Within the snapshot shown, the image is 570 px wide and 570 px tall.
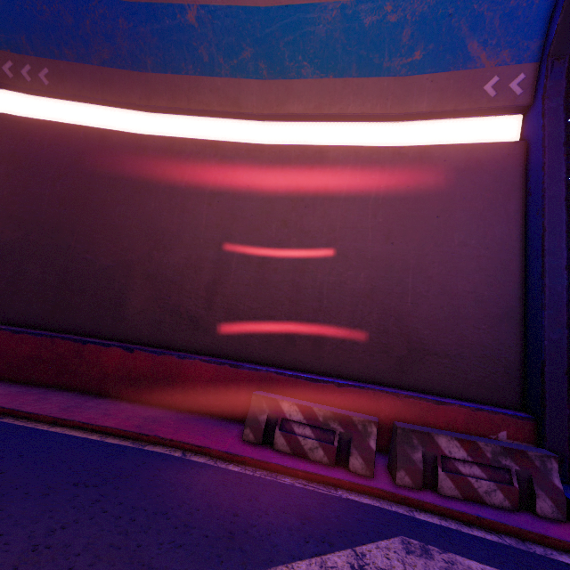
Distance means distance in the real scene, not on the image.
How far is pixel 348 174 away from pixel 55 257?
28.6 feet

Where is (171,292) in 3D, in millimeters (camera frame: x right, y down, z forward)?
(-3183, 212, 7988)

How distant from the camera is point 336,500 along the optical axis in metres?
4.23

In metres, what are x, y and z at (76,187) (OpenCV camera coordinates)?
(-6.30, -2.94, 8.60)

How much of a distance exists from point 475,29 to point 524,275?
19.4 ft

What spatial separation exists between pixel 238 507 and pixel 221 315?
4.66m

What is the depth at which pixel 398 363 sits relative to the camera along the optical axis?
679 cm

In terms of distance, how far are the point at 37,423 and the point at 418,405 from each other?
7.49 meters

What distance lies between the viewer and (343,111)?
26.0 ft

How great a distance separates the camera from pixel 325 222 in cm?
779

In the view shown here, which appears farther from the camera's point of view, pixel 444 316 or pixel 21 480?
pixel 444 316

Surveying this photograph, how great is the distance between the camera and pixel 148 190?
8.59 m

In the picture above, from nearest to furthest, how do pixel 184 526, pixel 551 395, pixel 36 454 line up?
pixel 184 526, pixel 36 454, pixel 551 395

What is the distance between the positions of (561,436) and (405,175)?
6.44m

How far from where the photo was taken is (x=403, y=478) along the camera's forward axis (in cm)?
469

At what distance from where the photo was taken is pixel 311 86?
7965 mm

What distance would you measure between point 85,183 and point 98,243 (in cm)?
199

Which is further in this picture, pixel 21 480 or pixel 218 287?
pixel 218 287

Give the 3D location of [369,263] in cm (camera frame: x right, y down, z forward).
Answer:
(218, -57, 739)

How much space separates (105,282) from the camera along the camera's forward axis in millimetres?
8180

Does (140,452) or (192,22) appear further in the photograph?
(192,22)

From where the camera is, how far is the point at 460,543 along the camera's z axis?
3.68m

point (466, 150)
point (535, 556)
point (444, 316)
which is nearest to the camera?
point (535, 556)
